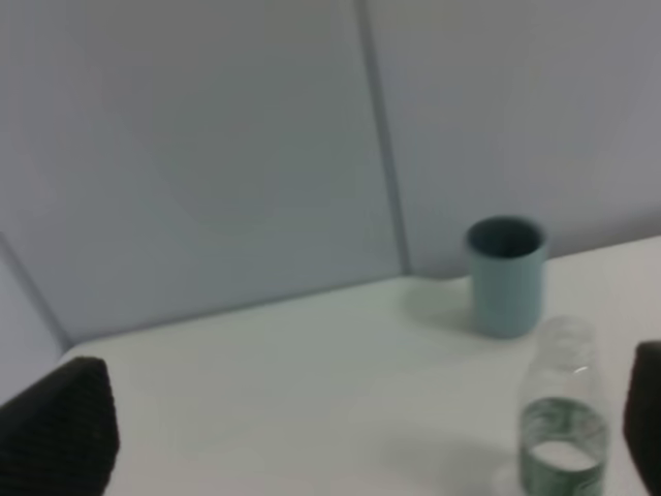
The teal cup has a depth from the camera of 24 inches.
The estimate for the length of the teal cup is 5 inches.
